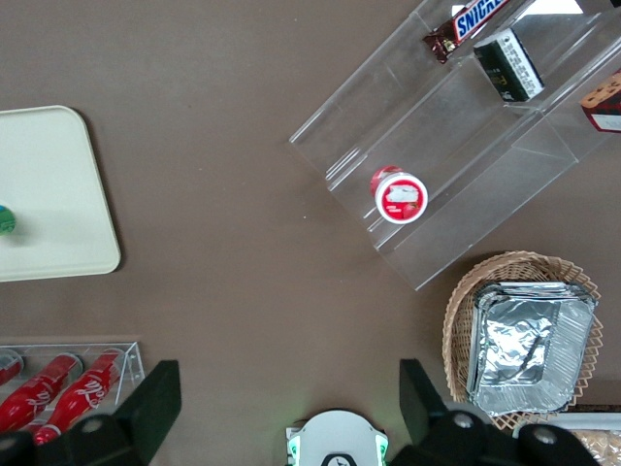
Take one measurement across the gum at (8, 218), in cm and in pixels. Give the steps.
Real size ≈ 4.0 cm
Edges: (8, 209), (8, 234)
Size in the image = 234 − 209 = 25 px
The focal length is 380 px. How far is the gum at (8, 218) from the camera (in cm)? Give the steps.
Distance = focal length × real size ÷ size in the image = 380 × 4.0 ÷ 25 = 60.8 cm
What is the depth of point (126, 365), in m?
0.667
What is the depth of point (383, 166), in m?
0.558
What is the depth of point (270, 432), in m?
0.721
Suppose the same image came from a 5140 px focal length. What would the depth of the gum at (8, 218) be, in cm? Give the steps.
Distance = focal length × real size ÷ size in the image = 5140 × 4.0 ÷ 25 = 822.4 cm
